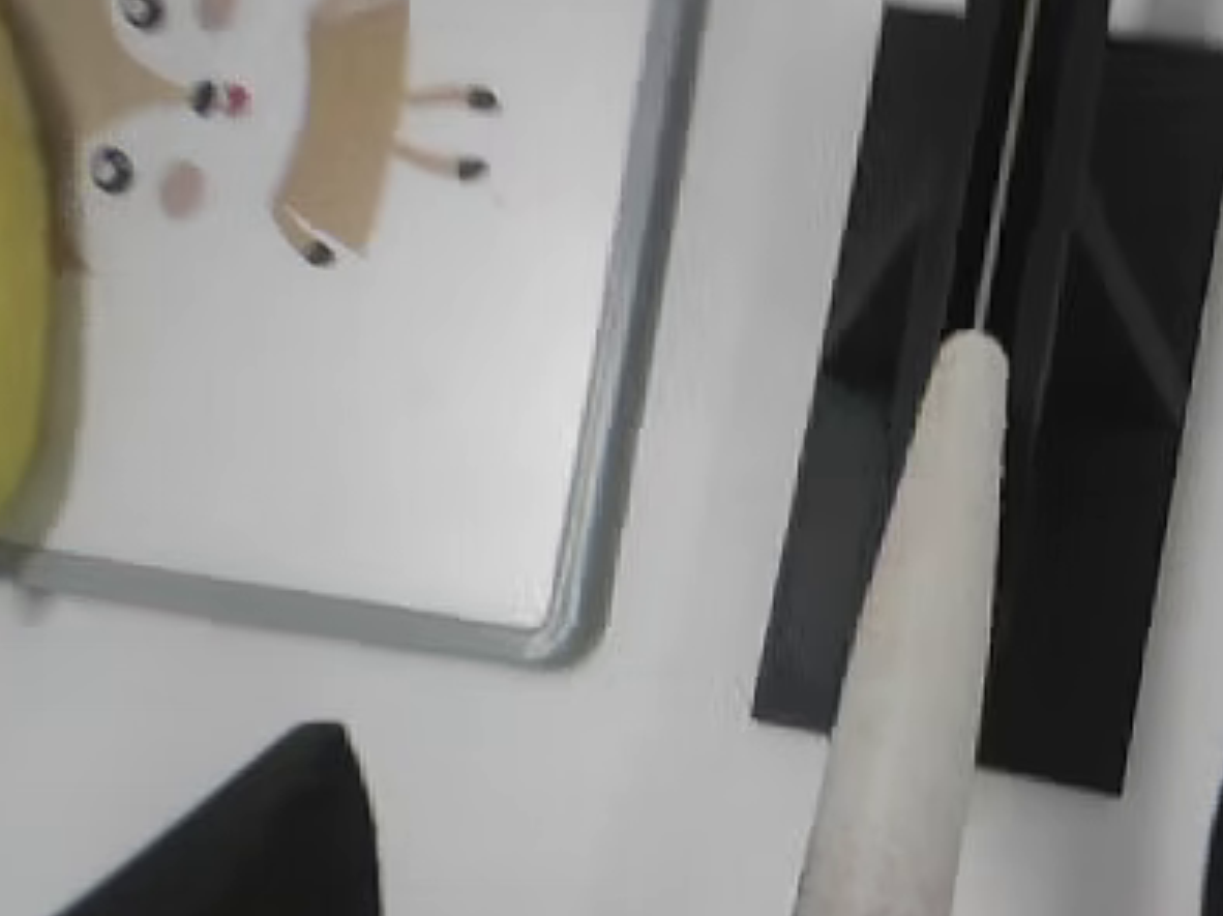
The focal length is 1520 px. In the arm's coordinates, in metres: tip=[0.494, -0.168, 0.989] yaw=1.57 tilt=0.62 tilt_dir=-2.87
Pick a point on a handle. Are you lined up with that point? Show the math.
Handle: pixel (886, 892)
Where the gripper would land if lowered vertically: (883, 819)
Offset right in the image ~ 0.000 m
Offset up in the image ~ -0.008 m
Image right, in the arm's axes = (cos(yaw), sin(yaw)) = (cos(1.57), sin(1.57)) = (0.001, 1.000)
Image up, in the arm's axes = (-sin(yaw), cos(yaw)) = (-1.000, 0.001)
Move = offset right * image right + offset up * image up = 0.000 * (0.001, 1.000) + (-0.008) * (-1.000, 0.001) = (0.008, 0.000) m
Target = tip + move = (0.494, -0.168) + (0.008, 0.000) = (0.502, -0.168) m
Length of the move = sqrt(0.008**2 + 0.000**2) = 0.008 m
Lined up (within 0.02 m)? 0.008 < 0.02, so yes
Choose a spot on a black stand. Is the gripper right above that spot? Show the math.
Black stand: pixel (1119, 299)
Where the gripper would land if lowered vertically: (883, 819)
Offset right in the image ~ 0.033 m
Offset up in the image ~ 0.084 m
Image right, in the arm's axes = (cos(yaw), sin(yaw)) = (cos(1.57), sin(1.57)) = (0.001, 1.000)
Image up, in the arm's axes = (-sin(yaw), cos(yaw)) = (-1.000, 0.001)
Move = offset right * image right + offset up * image up = 0.033 * (0.001, 1.000) + 0.084 * (-1.000, 0.001) = (-0.084, 0.033) m
Target = tip + move = (0.494, -0.168) + (-0.084, 0.033) = (0.410, -0.135) m
Length of the move = sqrt((-0.084)**2 + 0.033**2) = 0.090 m
Lined up (within 0.02 m)? 0.090 >= 0.02, so no
